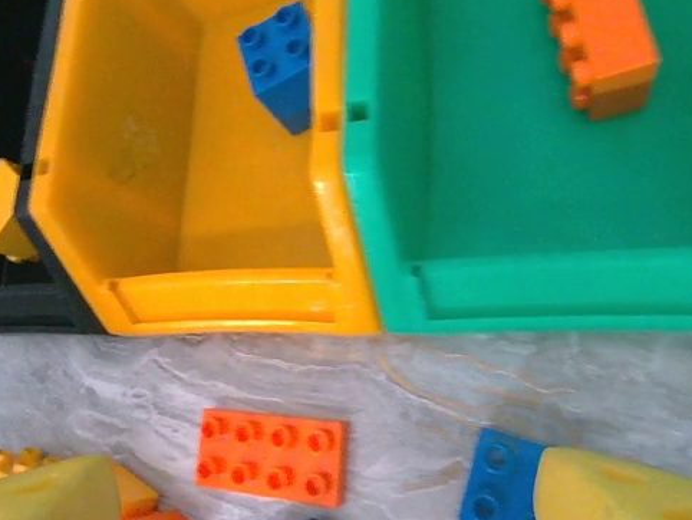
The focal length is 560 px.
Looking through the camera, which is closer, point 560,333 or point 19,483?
point 19,483

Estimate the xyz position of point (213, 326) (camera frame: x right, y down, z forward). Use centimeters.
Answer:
(-5.1, 2.6, 21.5)

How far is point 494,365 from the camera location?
0.685 feet

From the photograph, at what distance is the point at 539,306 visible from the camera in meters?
0.173

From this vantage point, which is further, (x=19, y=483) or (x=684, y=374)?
(x=684, y=374)

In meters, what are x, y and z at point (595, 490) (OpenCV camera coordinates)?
(0.033, 0.031, 0.076)

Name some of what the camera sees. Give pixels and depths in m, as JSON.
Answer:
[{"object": "bins", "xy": [132, 111], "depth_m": 0.233}]

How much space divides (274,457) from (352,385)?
41 millimetres

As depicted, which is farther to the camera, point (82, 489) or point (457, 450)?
point (457, 450)

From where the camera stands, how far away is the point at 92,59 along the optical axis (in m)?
0.215

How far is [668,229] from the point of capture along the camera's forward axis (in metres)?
0.196

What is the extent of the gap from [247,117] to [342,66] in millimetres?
111

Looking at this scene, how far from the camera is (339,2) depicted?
0.174 metres

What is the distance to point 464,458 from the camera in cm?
20.4

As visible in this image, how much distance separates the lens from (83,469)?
0.082m

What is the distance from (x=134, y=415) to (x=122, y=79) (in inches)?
5.95

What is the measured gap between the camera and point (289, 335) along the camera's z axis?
0.787 feet

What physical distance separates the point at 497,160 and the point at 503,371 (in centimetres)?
8.1
